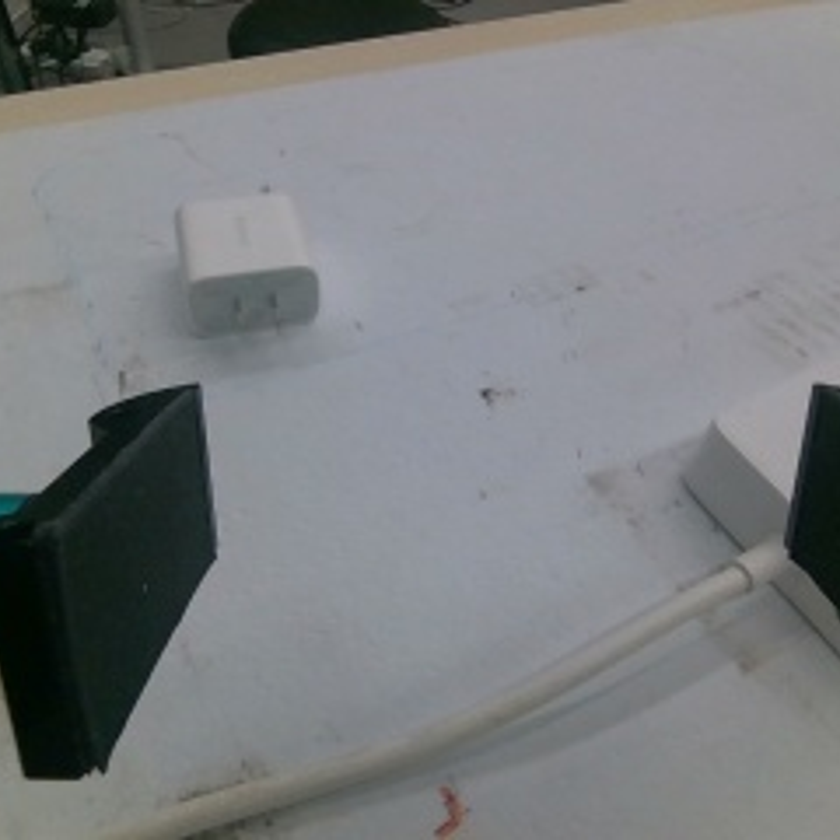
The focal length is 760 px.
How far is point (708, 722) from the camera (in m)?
0.199
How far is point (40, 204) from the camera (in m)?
0.325
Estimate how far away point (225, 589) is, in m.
0.213
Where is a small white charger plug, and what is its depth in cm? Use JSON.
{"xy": [250, 264], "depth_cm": 26.5}
